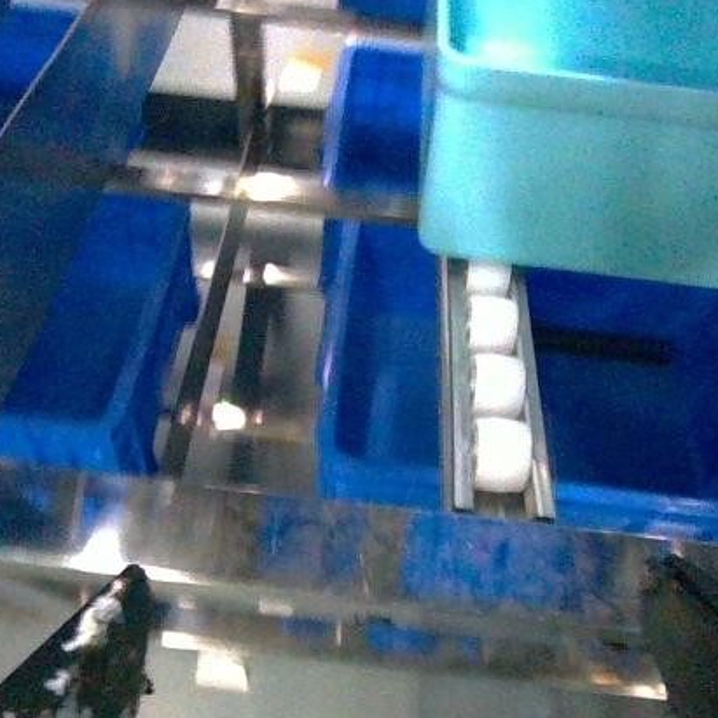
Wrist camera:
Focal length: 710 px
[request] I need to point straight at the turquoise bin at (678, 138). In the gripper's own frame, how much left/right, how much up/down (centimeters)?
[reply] Right by 12.7 centimeters; up by 2.8 centimeters
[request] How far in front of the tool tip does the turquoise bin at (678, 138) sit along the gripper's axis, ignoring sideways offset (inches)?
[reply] Approx. 8.7 inches
